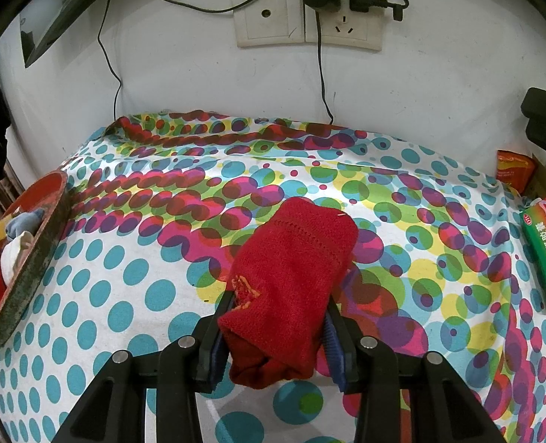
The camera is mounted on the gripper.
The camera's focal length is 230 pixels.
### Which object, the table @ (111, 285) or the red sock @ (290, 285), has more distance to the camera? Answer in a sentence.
I think the table.

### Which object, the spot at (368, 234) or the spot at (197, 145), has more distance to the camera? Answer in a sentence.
I think the spot at (197, 145).

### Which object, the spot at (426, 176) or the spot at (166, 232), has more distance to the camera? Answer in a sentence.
I think the spot at (426, 176).

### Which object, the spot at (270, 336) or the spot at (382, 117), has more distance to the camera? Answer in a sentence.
I think the spot at (382, 117).

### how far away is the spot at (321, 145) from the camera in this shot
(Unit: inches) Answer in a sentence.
The spot at (321, 145) sits about 9.7 inches away.

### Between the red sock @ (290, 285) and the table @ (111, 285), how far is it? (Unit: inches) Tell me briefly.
Best guess: 5.8 inches.

